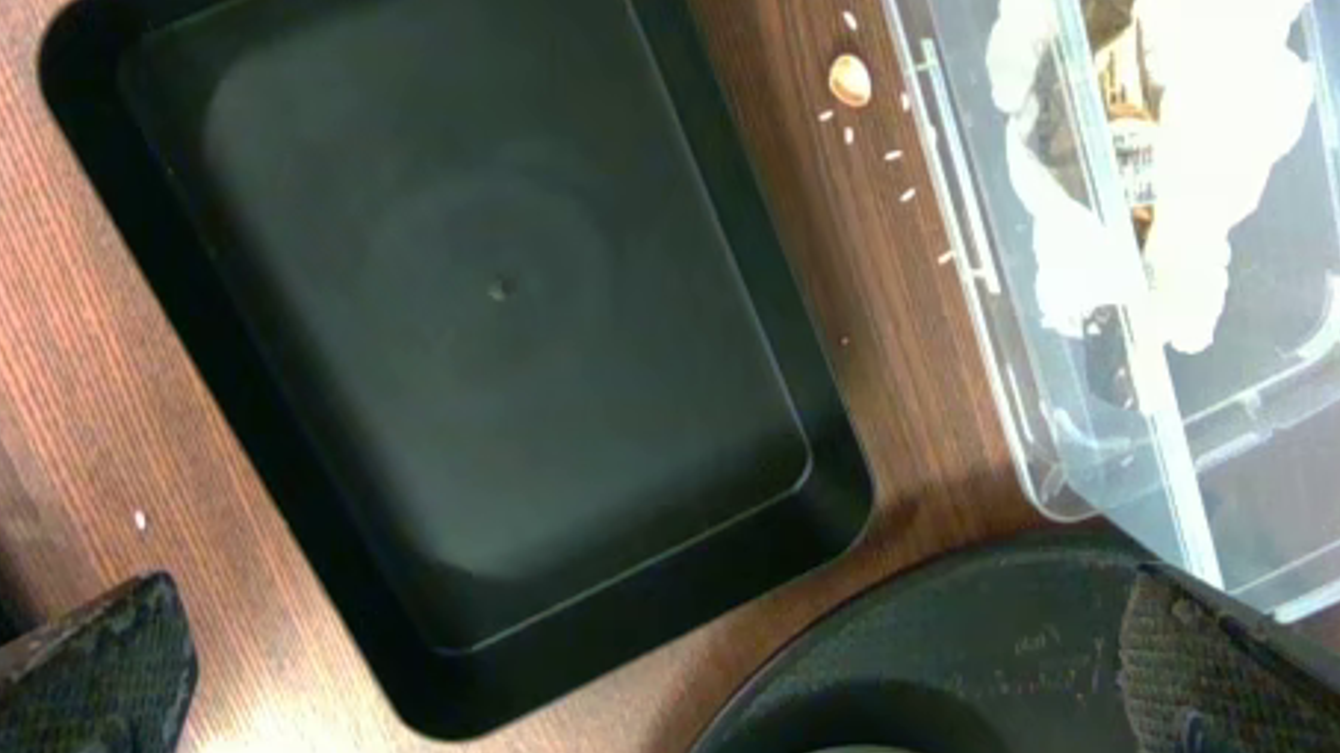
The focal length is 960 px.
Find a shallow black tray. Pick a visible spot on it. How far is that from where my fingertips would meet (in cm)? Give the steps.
Where the fingertips would meet: pixel (654, 623), depth: about 9.5 cm
Shallow black tray: pixel (388, 104), depth: about 32.8 cm
Ahead = object depth - fingertip depth = 32.8 - 9.5 = 23.3 cm
Right of the fingertips: about -9.4 cm
Down from the fingertips: about -9.5 cm
Straight-line distance = sqrt(ahead^2 + right^2 + down^2) = sqrt(23.3^2 + (-9.4)^2 + (-9.5)^2) = 26.9 cm
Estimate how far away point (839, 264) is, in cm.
37.5
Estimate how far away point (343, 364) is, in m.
0.341
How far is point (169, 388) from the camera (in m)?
0.328
